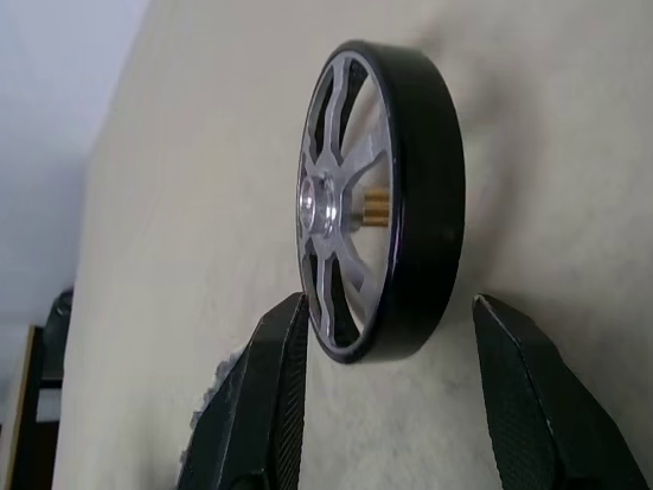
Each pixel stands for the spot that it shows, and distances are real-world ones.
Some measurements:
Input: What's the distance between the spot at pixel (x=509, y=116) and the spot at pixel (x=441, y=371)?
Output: 6.1 centimetres.
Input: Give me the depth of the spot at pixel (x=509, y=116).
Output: 10.3 centimetres.
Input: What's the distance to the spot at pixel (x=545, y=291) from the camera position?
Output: 9.0 centimetres.
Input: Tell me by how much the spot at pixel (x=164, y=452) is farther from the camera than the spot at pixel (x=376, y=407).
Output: 15.8 centimetres.
